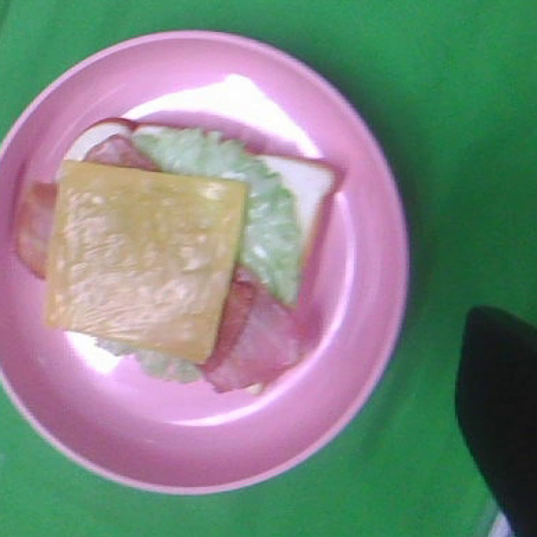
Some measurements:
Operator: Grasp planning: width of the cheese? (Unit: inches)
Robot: 3.4 inches
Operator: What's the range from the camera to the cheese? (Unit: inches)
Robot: 12.3 inches
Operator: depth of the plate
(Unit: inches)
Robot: 13.2 inches
